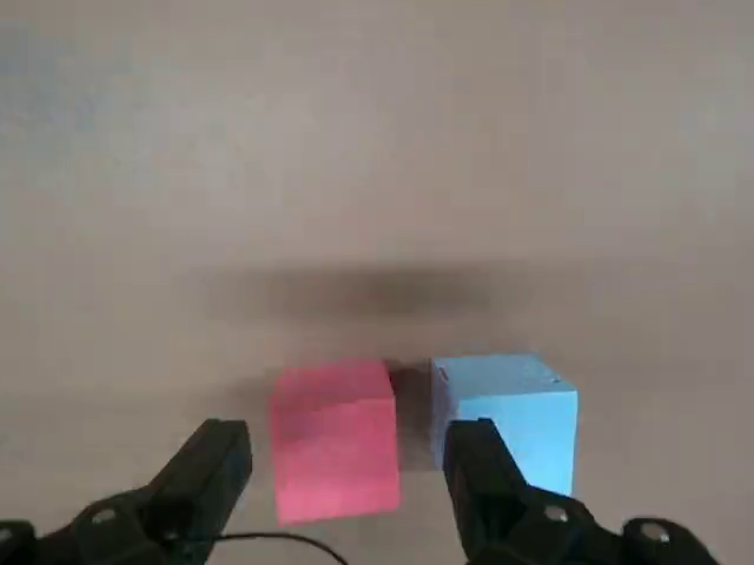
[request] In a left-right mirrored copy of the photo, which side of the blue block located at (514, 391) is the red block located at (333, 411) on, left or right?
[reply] Right.
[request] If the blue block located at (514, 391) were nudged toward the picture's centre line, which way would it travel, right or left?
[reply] Left.
